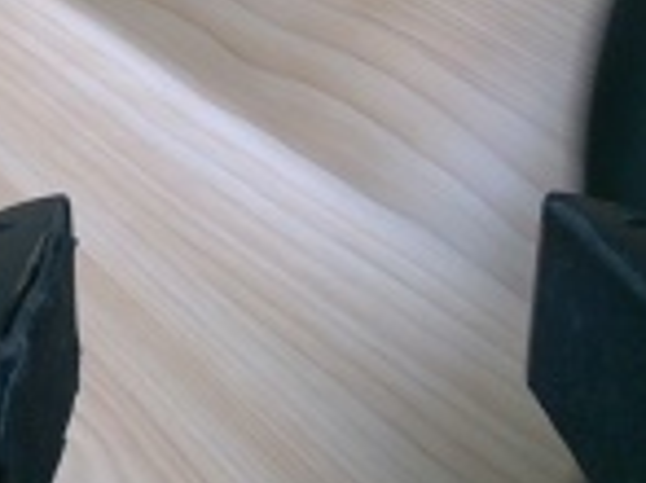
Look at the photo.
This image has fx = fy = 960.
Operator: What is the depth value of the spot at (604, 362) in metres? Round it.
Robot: 0.09 metres.
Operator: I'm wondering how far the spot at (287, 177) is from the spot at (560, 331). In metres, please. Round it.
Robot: 0.16 metres.
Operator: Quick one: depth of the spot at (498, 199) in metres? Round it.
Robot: 0.25 metres.
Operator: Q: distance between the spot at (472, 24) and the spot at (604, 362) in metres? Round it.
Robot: 0.19 metres.
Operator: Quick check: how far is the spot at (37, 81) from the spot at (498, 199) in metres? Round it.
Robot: 0.13 metres.
